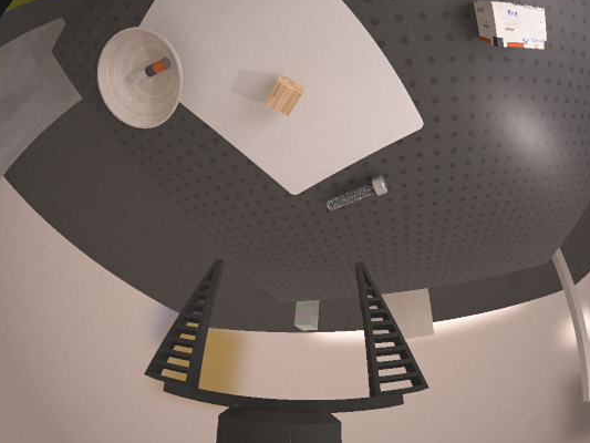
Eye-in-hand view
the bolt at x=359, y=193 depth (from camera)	38 centimetres
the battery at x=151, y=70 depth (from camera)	24 centimetres
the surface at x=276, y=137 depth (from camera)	34 centimetres
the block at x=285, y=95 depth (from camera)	26 centimetres
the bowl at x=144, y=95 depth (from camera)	28 centimetres
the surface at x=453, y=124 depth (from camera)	27 centimetres
